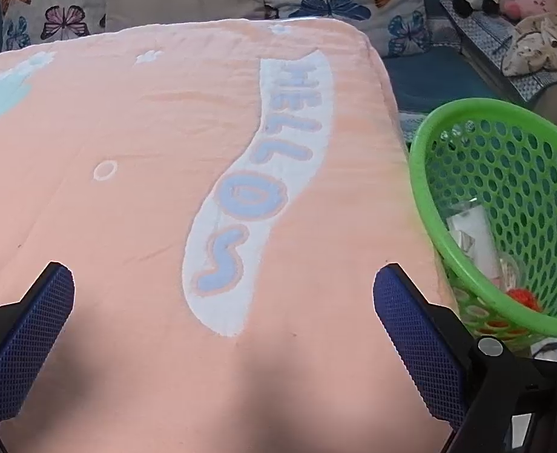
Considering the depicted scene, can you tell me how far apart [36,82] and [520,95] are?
1101 mm

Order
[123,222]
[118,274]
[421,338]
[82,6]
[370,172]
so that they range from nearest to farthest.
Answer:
[421,338] < [118,274] < [123,222] < [370,172] < [82,6]

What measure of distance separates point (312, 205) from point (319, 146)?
0.07 meters

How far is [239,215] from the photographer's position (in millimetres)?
292

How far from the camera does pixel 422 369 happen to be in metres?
0.09

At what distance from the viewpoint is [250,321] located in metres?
0.23

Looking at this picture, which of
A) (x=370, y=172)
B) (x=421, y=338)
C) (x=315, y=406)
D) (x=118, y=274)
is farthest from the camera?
(x=370, y=172)

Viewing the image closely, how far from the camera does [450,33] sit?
3.823ft

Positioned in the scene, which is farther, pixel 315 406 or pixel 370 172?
pixel 370 172

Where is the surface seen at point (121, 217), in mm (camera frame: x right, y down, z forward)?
(-129, -5, 291)

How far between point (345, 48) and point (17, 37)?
4.383 ft

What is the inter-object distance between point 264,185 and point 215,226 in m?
0.06

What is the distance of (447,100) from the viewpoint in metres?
0.94

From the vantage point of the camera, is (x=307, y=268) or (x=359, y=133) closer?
(x=307, y=268)

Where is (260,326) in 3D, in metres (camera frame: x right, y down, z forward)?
(-0.010, 0.063, 0.230)

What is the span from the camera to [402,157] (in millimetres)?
329

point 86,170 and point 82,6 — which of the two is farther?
point 82,6

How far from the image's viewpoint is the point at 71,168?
13.08 inches

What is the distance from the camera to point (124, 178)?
1.056 feet

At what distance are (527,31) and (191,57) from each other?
94.4cm

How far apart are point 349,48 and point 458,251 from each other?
1.203 ft

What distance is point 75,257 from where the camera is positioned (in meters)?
0.26

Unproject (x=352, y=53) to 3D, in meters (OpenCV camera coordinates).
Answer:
(0.110, -0.236, 0.478)
